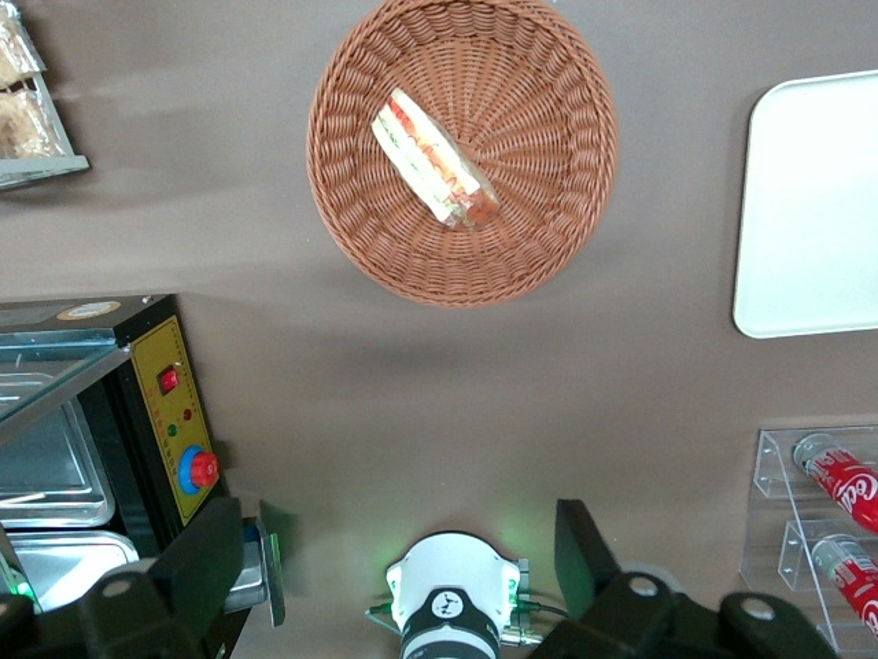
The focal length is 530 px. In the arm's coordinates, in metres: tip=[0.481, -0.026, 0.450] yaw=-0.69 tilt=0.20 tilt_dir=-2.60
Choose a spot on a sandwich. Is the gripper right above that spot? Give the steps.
Sandwich: pixel (432, 161)
Spot straight below the gripper: (455, 244)
Gap right in the picture: about -0.016 m
Gap up in the picture: about 0.089 m
Picture right, in the arm's axes = (cos(yaw), sin(yaw)) = (cos(-0.69), sin(-0.69)) = (0.771, -0.637)
Picture up, in the arm's axes = (-sin(yaw), cos(yaw)) = (0.637, 0.771)
Move = gap right * picture right + gap up * picture up = -0.016 * (0.771, -0.637) + 0.089 * (0.637, 0.771) = (0.044, 0.079) m
Goal = tip + move = (0.481, -0.026) + (0.044, 0.079) = (0.525, 0.053) m
Length of the move = sqrt(0.044^2 + 0.079^2) = 0.090 m
Lined up (within 0.02 m)? 0.090 >= 0.02, so no
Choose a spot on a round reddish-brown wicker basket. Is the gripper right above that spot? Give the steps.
Round reddish-brown wicker basket: pixel (549, 234)
Spot straight below the gripper: (455, 244)
Gap right in the picture: about 0.097 m
Gap up in the picture: about 0.014 m
Picture right, in the arm's axes = (cos(yaw), sin(yaw)) = (cos(-0.69), sin(-0.69)) = (0.771, -0.637)
Picture up, in the arm's axes = (-sin(yaw), cos(yaw)) = (0.637, 0.771)
Move = gap right * picture right + gap up * picture up = 0.097 * (0.771, -0.637) + 0.014 * (0.637, 0.771) = (0.084, -0.051) m
Goal = tip + move = (0.481, -0.026) + (0.084, -0.051) = (0.565, -0.077) m
Length of the move = sqrt(0.084^2 + (-0.051)^2) = 0.098 m
Lined up (within 0.02 m)? 0.098 >= 0.02, so no
